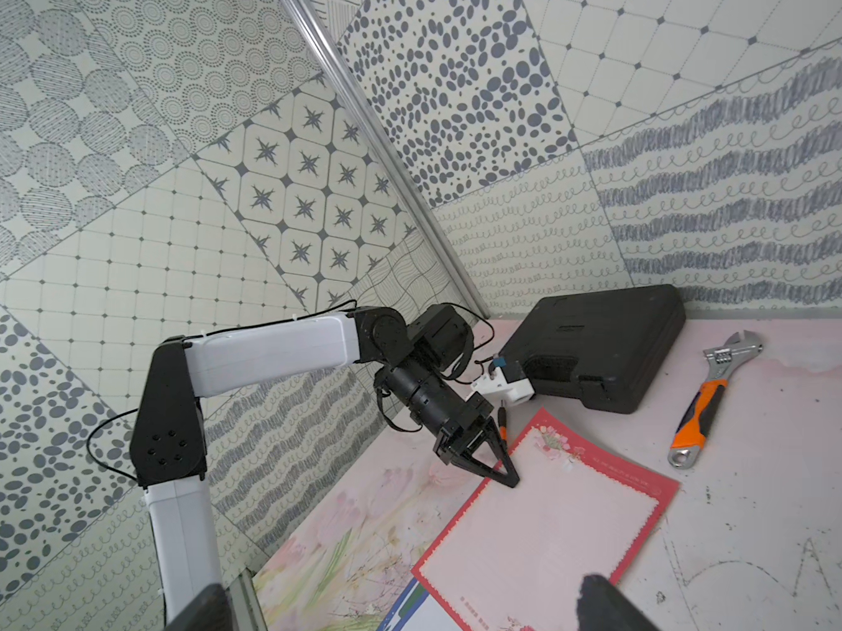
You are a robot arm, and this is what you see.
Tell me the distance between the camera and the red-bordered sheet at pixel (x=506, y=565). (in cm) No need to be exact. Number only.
48
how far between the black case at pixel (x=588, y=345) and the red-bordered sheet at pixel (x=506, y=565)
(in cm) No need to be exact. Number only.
29
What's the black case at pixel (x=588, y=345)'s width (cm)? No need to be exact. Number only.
23
